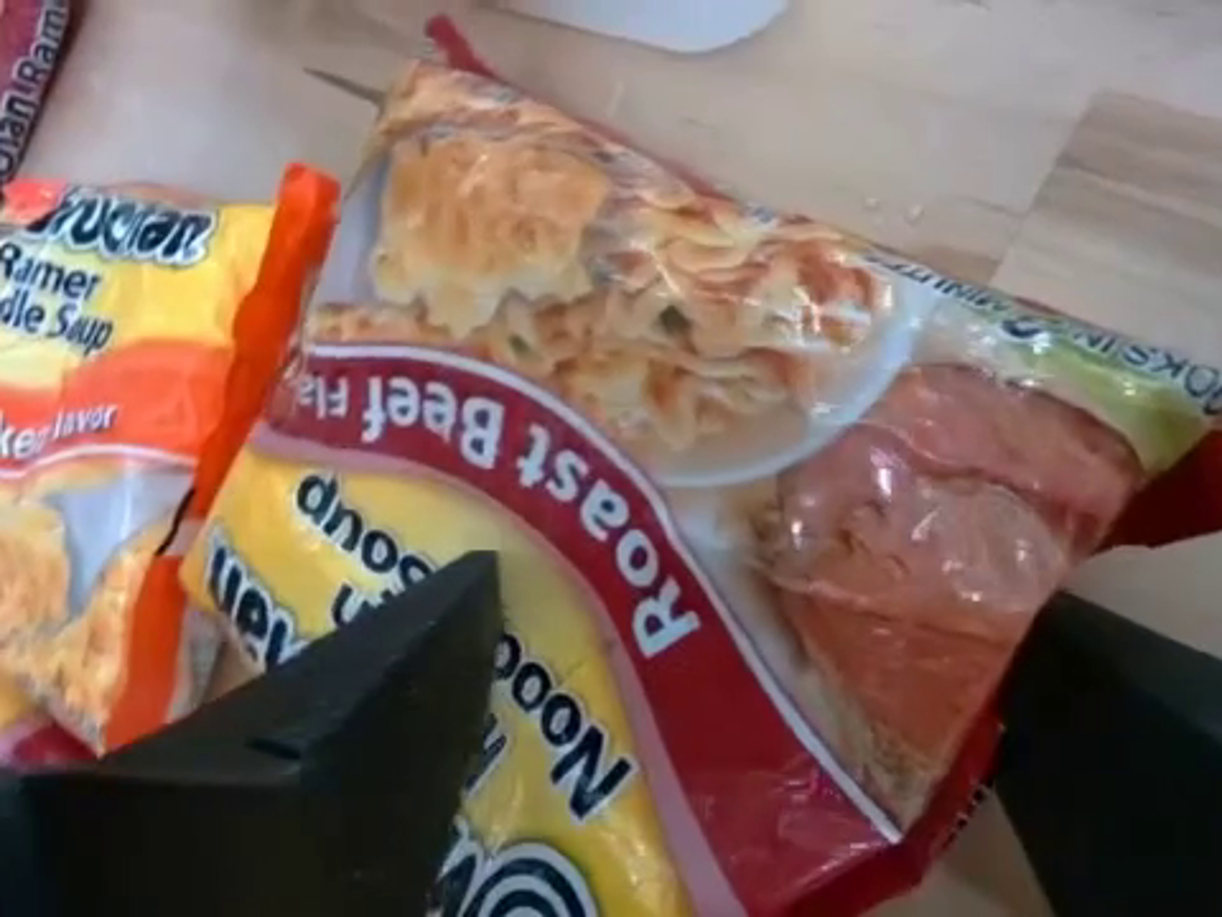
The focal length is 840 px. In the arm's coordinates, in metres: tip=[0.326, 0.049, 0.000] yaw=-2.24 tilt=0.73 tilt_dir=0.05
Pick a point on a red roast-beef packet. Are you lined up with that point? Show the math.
Red roast-beef packet: at (719, 513)
Going straight down, the gripper lands at: (741, 597)
Offset right in the image ~ 0.010 m (measured parallel to the ground, though from here the point appears left of the landing spot)
Offset up in the image ~ 0.009 m
Image right, in the arm's axes = (cos(yaw), sin(yaw)) = (cos(-2.24), sin(-2.24)) = (-0.620, -0.784)
Image up, in the arm's axes = (-sin(yaw), cos(yaw)) = (0.784, -0.620)
Move = offset right * image right + offset up * image up = 0.010 * (-0.620, -0.784) + 0.009 * (0.784, -0.620) = (0.001, -0.013) m
Target = tip + move = (0.326, 0.049) + (0.001, -0.013) = (0.327, 0.036) m
Distance to move = sqrt(0.001**2 + (-0.013)**2) = 0.013 m
Lined up (within 0.02 m)? 0.013 < 0.02, so yes
